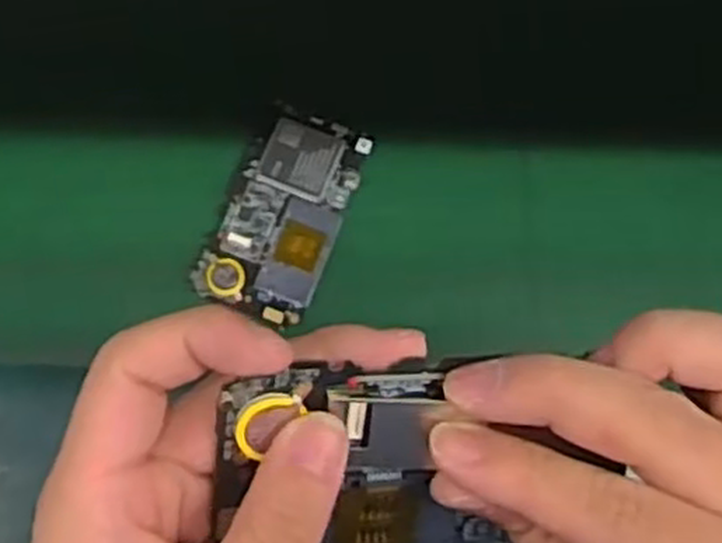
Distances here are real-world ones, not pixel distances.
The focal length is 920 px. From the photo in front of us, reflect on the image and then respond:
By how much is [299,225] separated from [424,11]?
0.225 meters

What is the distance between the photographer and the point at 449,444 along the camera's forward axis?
0.806 ft

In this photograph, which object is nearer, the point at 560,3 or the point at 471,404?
the point at 471,404

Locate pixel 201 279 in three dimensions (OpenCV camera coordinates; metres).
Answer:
(-0.089, 0.005, 0.506)

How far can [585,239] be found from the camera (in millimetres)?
553

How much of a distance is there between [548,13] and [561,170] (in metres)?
0.137

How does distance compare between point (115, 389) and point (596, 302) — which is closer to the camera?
point (115, 389)

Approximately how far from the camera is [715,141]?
0.596 metres

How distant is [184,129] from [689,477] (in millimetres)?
516

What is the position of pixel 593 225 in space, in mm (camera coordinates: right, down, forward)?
(136, -28, 556)

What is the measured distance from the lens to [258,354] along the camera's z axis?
9.02 inches

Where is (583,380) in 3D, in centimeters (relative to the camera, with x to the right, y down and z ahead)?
(5.5, 2.7, 23.9)

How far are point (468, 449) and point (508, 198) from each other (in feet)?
1.050

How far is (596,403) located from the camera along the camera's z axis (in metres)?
0.238

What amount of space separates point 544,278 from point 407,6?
9.22 inches

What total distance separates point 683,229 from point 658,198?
0.077ft

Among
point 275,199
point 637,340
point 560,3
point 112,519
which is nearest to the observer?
point 112,519

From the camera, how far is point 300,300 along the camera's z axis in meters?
0.508

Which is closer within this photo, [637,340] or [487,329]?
[637,340]

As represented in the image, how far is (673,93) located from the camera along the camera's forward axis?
61.0cm

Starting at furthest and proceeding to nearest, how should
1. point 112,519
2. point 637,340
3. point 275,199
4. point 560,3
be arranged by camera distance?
point 560,3 → point 275,199 → point 637,340 → point 112,519

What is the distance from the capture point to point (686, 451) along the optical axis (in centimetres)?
23.9

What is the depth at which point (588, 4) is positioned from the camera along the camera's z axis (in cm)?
62.0
